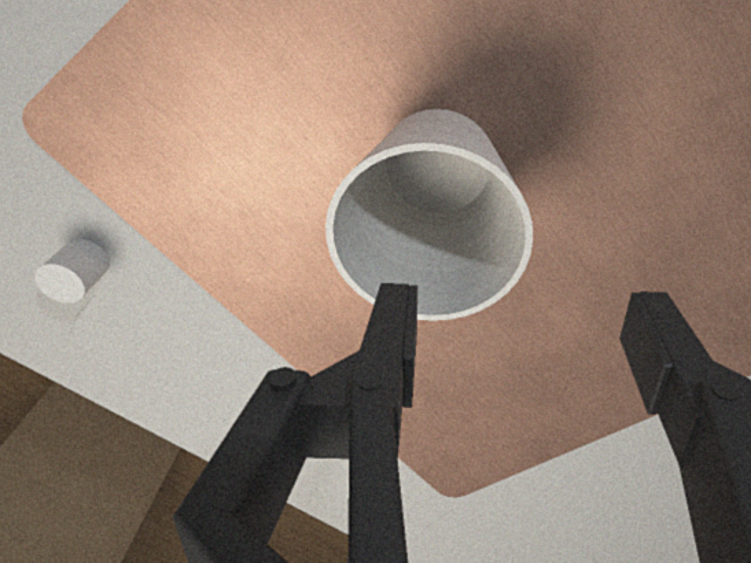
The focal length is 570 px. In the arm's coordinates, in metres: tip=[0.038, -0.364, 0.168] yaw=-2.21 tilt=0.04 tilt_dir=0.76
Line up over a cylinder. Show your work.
Cylinder: pixel (72, 271)
Spot straight below the gripper: (495, 88)
Gap right in the picture ≈ -0.226 m
Gap up in the picture ≈ -0.105 m
Picture right, in the arm's axes = (cos(yaw), sin(yaw)) = (cos(-2.21), sin(-2.21)) = (-0.597, -0.803)
Picture up, in the arm's axes = (-sin(yaw), cos(yaw)) = (0.803, -0.597)
Move = gap right × picture right + gap up × picture up = -0.226 × (-0.597, -0.803) + (-0.105) × (0.803, -0.597) = (0.051, 0.244) m
Goal = tip + move = (0.038, -0.364) + (0.051, 0.244) = (0.089, -0.120) m
Length of the move = √(0.051² + 0.244²) = 0.249 m
Lined up already (within 0.02 m)? 0.249 ≥ 0.02, so no
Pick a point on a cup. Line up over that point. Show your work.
Cup: pixel (431, 217)
Spot straight below the gripper: (495, 88)
Gap right in the picture ≈ -0.028 m
Gap up in the picture ≈ -0.069 m
Picture right, in the arm's axes = (cos(yaw), sin(yaw)) = (cos(-2.21), sin(-2.21)) = (-0.597, -0.803)
Picture up, in the arm's axes = (-sin(yaw), cos(yaw)) = (0.803, -0.597)
Move = gap right × picture right + gap up × picture up = -0.028 × (-0.597, -0.803) + (-0.069) × (0.803, -0.597) = (-0.039, 0.064) m
Goal = tip + move = (0.038, -0.364) + (-0.039, 0.064) = (-0.001, -0.300) m
Length of the move = √((-0.039)² + 0.064²) = 0.075 m
Lined up already (within 0.02 m)? 0.075 ≥ 0.02, so no
